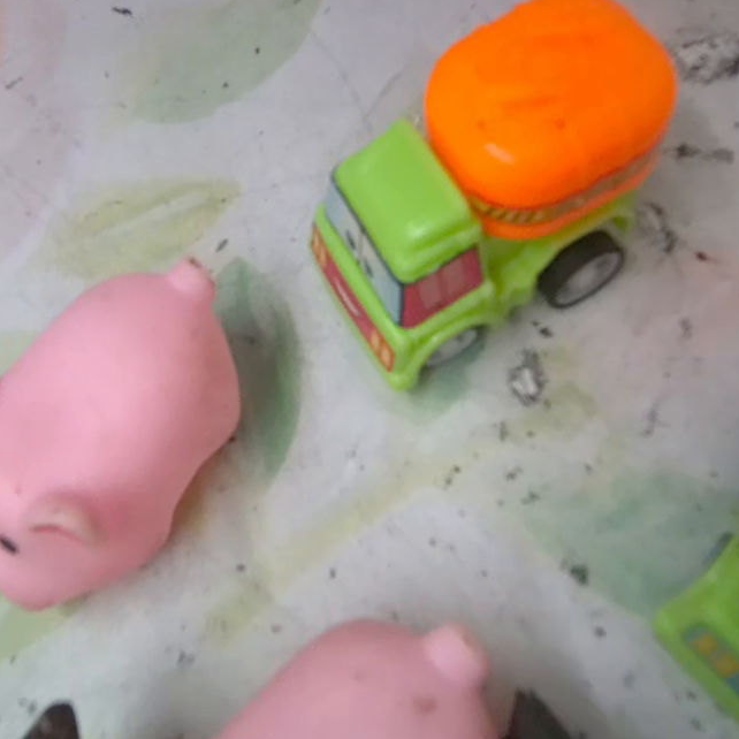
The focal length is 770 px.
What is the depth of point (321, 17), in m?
0.16
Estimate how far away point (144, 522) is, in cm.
10.4
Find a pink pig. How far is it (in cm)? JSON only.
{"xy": [93, 433], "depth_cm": 10.0}
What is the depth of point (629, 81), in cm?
9.4
